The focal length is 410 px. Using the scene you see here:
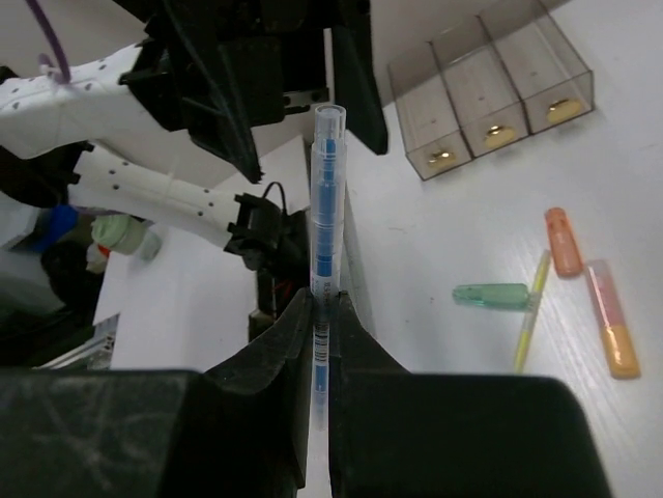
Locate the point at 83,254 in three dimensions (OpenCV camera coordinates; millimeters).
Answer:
(-1556, 52, 2435)

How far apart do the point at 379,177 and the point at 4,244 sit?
255.6 centimetres

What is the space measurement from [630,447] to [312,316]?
38.4 centimetres

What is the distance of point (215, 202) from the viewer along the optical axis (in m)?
0.533

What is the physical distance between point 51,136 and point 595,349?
568 mm

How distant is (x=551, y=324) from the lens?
0.428 metres

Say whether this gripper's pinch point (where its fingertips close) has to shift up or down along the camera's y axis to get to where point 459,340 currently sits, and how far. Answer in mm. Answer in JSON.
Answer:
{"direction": "down", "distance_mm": 91}

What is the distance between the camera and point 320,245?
12.4 cm

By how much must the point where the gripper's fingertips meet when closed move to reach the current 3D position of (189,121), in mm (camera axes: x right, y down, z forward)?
(-81, -90, 83)

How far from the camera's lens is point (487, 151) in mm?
566

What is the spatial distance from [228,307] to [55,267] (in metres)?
2.254

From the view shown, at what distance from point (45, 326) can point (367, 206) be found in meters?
2.757

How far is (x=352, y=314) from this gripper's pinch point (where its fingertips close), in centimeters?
3.4

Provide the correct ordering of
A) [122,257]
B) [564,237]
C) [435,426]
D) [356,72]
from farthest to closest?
1. [122,257]
2. [564,237]
3. [356,72]
4. [435,426]

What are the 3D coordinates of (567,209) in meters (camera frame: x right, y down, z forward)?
(0.266, -0.043, 0.475)

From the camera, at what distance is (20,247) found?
237.9 centimetres

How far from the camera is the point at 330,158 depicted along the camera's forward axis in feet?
0.377

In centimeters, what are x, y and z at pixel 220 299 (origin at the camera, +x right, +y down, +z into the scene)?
(-21.4, 9.4, 72.2)

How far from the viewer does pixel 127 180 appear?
0.485 metres

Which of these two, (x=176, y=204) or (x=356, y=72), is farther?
(x=176, y=204)

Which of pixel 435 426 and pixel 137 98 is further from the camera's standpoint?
pixel 137 98

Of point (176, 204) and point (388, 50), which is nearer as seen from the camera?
point (176, 204)

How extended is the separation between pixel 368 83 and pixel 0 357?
112.08 inches

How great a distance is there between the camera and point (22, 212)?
2338 millimetres

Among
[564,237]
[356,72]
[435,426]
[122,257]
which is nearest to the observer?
[435,426]

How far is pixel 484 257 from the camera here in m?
0.501

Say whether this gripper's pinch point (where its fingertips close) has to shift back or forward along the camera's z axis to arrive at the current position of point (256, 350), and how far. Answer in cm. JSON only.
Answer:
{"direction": "back", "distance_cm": 6.0}
